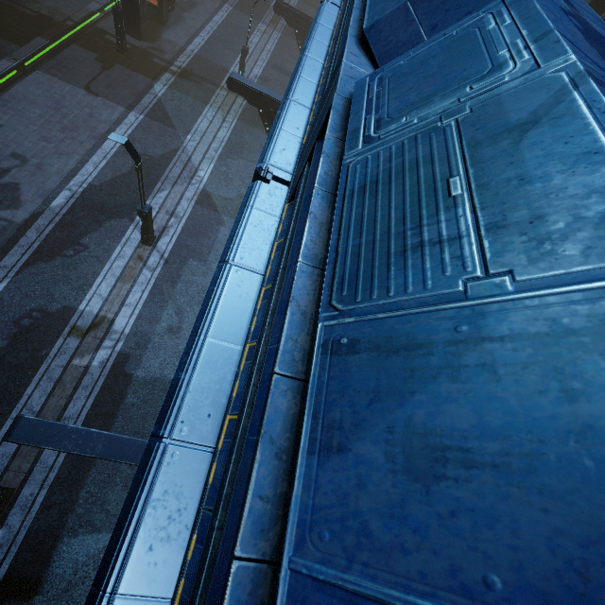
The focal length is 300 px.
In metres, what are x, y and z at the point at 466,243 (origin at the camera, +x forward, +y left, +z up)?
(0.93, -0.50, 0.18)

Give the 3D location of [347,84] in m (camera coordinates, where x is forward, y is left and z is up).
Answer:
(2.17, -0.32, 1.57)

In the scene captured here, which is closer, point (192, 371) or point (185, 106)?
point (192, 371)

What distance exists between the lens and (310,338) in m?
1.15

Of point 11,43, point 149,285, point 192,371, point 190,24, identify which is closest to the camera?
point 192,371

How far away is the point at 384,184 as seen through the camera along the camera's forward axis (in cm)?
129

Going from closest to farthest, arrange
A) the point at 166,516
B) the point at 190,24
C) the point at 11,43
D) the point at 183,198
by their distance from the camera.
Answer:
1. the point at 166,516
2. the point at 183,198
3. the point at 11,43
4. the point at 190,24

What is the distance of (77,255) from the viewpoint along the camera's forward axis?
14.0 m

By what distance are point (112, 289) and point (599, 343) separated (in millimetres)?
16257

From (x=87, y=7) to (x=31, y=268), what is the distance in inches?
911

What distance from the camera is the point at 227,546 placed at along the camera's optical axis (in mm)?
1045

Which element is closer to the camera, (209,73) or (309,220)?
(309,220)

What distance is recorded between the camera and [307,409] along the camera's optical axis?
36.2 inches

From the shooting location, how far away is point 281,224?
281 centimetres

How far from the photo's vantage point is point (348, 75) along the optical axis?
2246mm

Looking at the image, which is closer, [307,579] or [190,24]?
[307,579]

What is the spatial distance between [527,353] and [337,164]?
1388 mm

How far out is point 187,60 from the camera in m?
23.5

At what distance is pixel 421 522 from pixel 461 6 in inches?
120

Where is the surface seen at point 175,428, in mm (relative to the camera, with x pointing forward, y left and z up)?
(2021, 850, -843)

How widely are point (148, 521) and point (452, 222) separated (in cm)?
222

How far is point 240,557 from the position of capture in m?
0.83

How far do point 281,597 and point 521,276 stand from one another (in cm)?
98
